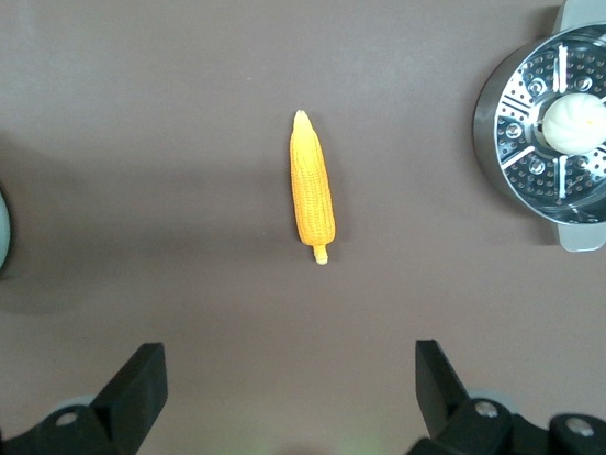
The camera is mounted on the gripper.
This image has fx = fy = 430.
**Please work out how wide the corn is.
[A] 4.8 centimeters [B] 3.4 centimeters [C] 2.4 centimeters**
A

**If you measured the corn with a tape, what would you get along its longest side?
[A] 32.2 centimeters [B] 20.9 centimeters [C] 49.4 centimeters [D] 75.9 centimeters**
B

